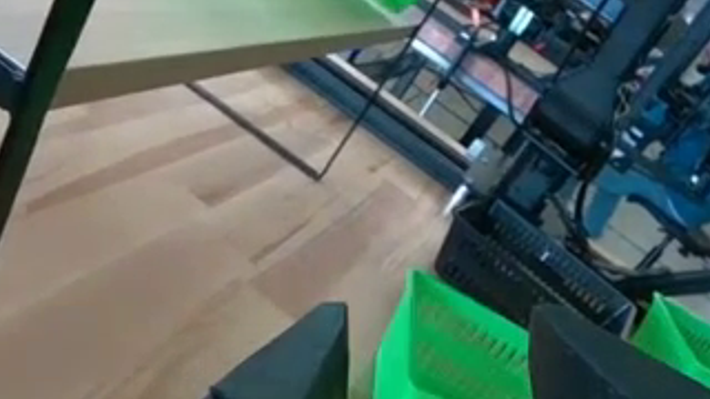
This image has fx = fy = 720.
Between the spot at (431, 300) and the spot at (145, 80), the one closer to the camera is the spot at (145, 80).
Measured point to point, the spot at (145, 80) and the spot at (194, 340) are 17.5 centimeters apart.
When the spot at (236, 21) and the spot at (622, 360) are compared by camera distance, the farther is the spot at (236, 21).
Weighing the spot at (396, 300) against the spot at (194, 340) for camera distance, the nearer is the spot at (194, 340).
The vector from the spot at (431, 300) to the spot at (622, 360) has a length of 32.5 centimeters.
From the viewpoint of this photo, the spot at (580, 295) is 63.0 centimeters away.
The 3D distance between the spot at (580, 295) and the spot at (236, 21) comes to 45.3 centimeters.
